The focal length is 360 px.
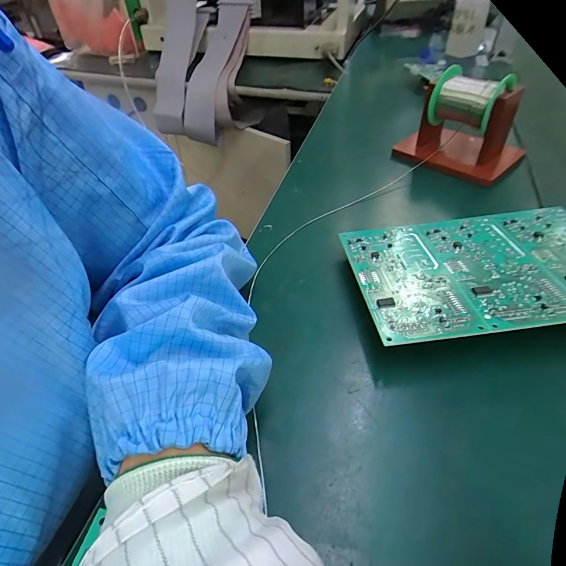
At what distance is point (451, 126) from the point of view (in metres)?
0.488

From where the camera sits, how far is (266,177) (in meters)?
1.115

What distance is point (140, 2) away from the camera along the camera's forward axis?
110.9 centimetres

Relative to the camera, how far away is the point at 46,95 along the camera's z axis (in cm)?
18.0

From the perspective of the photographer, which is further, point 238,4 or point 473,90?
point 238,4

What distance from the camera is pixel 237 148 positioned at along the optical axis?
3.668ft

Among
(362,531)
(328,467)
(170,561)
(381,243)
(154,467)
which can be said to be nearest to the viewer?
(170,561)

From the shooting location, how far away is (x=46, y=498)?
0.566 feet

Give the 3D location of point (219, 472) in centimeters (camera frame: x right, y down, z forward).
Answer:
(-2.6, 7.8, 15.0)

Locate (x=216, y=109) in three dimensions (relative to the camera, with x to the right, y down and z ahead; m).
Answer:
(-0.179, -0.462, 0.970)

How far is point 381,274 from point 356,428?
12.8 cm

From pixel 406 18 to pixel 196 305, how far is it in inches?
49.92

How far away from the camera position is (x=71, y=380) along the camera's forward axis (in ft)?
0.621

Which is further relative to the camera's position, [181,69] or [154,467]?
[181,69]

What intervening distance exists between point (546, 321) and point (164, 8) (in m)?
1.271

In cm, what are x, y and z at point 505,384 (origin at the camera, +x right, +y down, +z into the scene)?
(15.8, 7.2, 25.7)

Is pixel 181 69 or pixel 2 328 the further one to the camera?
pixel 181 69

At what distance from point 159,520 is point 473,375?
0.716 feet

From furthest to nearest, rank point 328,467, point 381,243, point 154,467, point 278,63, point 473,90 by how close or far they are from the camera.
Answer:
point 278,63 → point 473,90 → point 381,243 → point 328,467 → point 154,467

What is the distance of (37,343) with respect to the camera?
0.178 meters

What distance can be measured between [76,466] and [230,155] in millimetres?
1093

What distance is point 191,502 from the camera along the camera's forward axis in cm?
14.0

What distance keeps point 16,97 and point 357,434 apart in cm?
26.4
